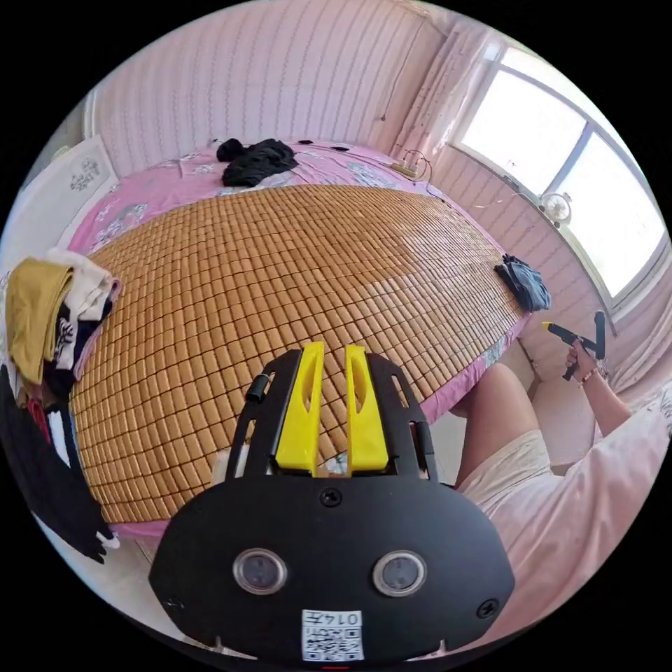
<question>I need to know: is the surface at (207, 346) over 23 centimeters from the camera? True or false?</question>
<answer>True.</answer>
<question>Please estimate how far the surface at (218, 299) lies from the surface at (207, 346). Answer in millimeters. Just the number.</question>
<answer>112</answer>
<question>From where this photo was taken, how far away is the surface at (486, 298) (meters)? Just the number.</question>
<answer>0.615</answer>
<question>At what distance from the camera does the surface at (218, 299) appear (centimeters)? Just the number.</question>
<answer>37.3</answer>
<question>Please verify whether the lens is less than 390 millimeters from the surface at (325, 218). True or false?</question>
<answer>False.</answer>
